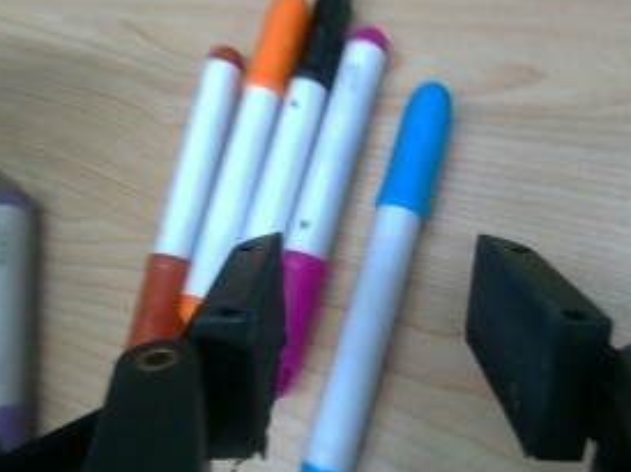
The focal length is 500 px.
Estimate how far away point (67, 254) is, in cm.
20.8
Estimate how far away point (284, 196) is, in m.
0.171
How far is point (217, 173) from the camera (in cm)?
18.9
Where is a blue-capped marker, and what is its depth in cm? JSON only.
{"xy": [401, 201], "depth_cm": 15.8}
